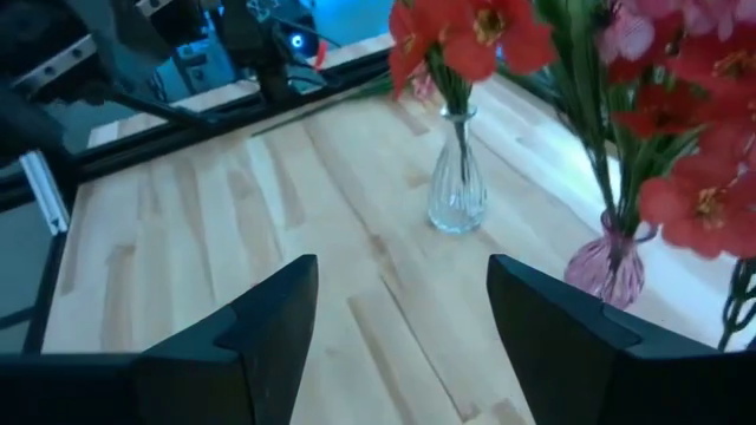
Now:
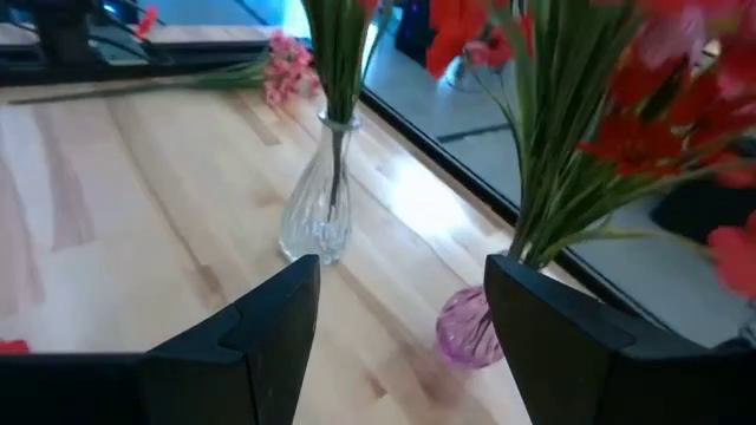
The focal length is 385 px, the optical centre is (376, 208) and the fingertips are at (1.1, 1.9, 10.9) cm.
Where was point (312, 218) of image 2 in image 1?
[449, 193]
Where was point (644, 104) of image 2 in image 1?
[657, 76]
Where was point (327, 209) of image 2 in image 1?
[461, 184]
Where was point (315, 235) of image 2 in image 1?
[454, 206]
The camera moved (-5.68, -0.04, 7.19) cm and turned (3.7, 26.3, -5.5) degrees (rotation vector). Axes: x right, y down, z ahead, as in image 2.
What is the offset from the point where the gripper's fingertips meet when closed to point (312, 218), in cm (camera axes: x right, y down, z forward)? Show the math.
In image 1: (449, 193)
Lens distortion: small
Without the rotation = (449, 193) rotated by (-3.7, -26.3, 5.5) degrees = (269, 217)
Shift in x = 269 - 312 = -43 px
Pixels from centre = 269 - 376 = -107 px
Depth = (focal length × move right - pixels from centre × move ahead) / shift = (385 × (-5.68) - (-107) × 7.19) / (-43) = (-2186.8 - (-769.33)) / (-43) = -1417.47 / (-43) = 33.0 cm
Right of the camera = (x - centre x) × depth / focal length = (312 - 376) × 33.0 / 385 = -5.5 cm
Down from the camera = (y - centre y) × depth / focal length = (218 - 208) × 33.0 / 385 = 0.9 cm
From the fingertips = (right, down, depth) - fingertips = (-5.5, 0.9, 33.0) - (1.1, 1.9, 10.9) = (-6.6, -1.0, 22.1) cm
Between the fingers? no
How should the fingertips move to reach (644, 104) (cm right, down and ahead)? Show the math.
In image 1: (657, 76)
Lens distortion: small
Without the rotation = (657, 76) rotated by (-3.7, -26.3, 5.5) degrees = (448, 139)
Shift in x = 448 - 644 = -196 px
Pixels from centre = 448 - 376 = 72 px
Depth = (focal length × move right - pixels from centre × move ahead) / shift = (385 × (-5.68) - 72 × 7.19) / (-196) = (-2186.8 - 517.68) / (-196) = -2704.48 / (-196) = 13.8 cm
Right of the camera ≈ 9.8 cm
Down from the camera ≈ -3.8 cm
From the fingertips = (right, down, depth) - fingertips = (9.8, -3.8, 13.8) - (1.1, 1.9, 10.9) = (8.7, -5.7, 2.9) cm
Between the fingers? no
